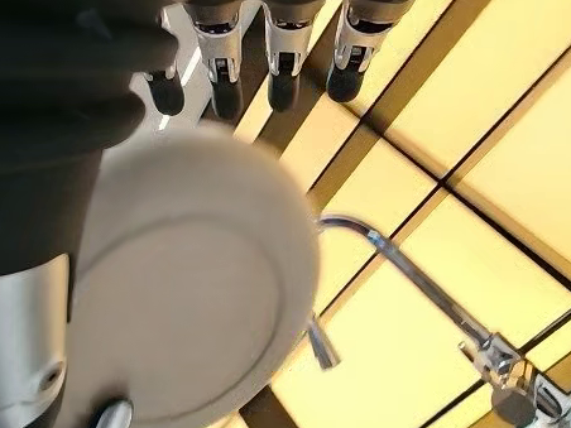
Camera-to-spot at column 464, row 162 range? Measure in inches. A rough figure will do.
32 inches
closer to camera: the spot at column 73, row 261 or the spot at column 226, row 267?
The spot at column 73, row 261
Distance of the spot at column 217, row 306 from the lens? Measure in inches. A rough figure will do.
6 inches
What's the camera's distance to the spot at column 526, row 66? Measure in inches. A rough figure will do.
29 inches
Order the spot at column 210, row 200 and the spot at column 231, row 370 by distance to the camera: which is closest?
The spot at column 210, row 200
